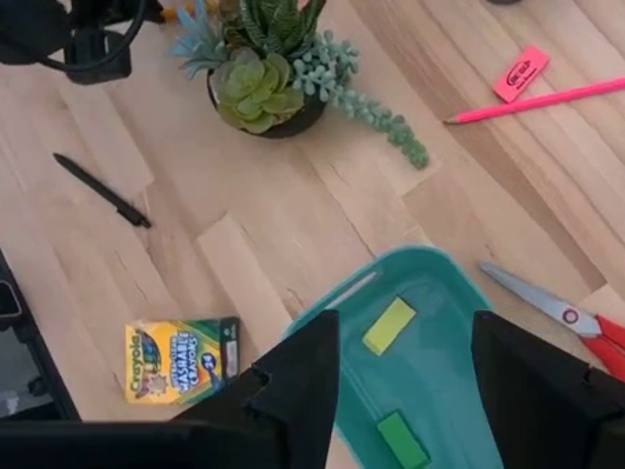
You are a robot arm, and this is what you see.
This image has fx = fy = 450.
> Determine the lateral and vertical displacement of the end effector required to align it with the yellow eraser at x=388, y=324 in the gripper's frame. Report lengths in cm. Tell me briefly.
You'd move 0.6 centimeters right and 13.0 centimeters down.
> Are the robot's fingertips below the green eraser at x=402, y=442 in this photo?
No.
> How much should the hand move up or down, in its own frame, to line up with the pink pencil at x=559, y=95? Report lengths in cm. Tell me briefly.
You'd move 4.8 centimeters up.
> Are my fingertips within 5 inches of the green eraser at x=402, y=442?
No
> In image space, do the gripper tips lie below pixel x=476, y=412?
No.
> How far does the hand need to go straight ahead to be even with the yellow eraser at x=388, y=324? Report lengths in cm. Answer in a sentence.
The forward distance from the fingertips along the gripper's pointing direction to the yellow eraser at x=388, y=324 is 23.2 centimeters.
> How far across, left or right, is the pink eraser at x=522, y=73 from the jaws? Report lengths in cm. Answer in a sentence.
The sideways correction needed to align the end effector with the pink eraser at x=522, y=73 is 11.6 centimeters right.
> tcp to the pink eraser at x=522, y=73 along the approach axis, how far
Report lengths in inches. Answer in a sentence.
In the pointing direction, the distance still to close between the jaws and the pink eraser at x=522, y=73 is 11.8 inches.
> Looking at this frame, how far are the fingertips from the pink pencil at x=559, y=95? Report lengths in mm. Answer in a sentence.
From the fingertips, the distance to the pink pencil at x=559, y=95 comes to 324 millimeters.
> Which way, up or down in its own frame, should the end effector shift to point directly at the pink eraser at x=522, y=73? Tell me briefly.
You'd move up.
